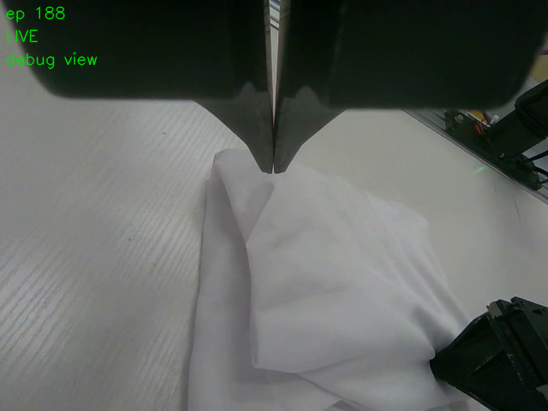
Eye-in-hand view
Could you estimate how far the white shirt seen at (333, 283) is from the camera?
Close to 23.0 cm.
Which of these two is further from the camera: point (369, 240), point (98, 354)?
Point (369, 240) is deeper.
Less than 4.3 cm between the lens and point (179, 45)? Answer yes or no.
yes
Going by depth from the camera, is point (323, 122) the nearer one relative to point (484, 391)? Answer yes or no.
yes
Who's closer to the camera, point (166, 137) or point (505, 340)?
It's point (505, 340).
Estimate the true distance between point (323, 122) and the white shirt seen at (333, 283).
Best guess: 16.2 cm.
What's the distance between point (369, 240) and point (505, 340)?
It's about 11.5 cm.
